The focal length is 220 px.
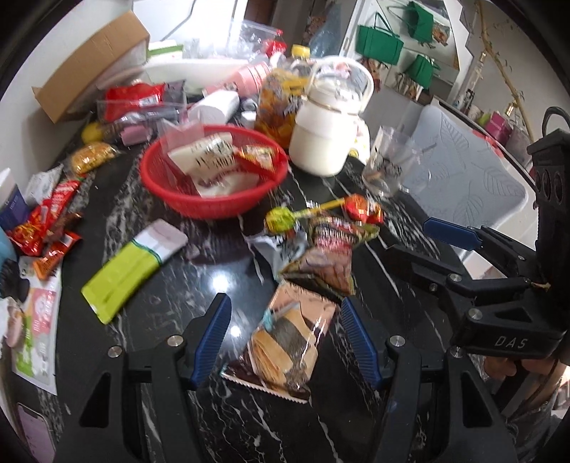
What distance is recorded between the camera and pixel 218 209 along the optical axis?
20.6 cm

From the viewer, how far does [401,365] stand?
0.061 meters

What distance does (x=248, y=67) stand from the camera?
0.419 metres

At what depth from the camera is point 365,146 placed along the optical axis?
0.426 m

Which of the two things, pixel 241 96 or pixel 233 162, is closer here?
pixel 233 162

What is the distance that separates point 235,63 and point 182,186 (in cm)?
38.1

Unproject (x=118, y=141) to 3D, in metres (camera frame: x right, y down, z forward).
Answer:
(-0.328, -0.198, 0.308)

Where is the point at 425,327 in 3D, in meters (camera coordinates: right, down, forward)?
(0.172, 0.105, 0.210)

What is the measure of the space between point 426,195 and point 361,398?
24.16 inches

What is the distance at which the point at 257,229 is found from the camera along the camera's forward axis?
9.88 inches

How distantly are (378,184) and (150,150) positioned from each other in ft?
1.154

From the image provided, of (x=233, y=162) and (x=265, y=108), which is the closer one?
(x=233, y=162)

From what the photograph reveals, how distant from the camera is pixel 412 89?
5.478 ft

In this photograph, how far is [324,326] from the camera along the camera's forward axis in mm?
169

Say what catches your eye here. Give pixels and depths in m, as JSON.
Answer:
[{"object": "brown foil snack packet", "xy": [285, 342], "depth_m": 0.156}]

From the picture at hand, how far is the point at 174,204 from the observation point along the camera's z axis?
0.630 ft

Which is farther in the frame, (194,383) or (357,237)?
(357,237)

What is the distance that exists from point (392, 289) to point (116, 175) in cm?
42.8
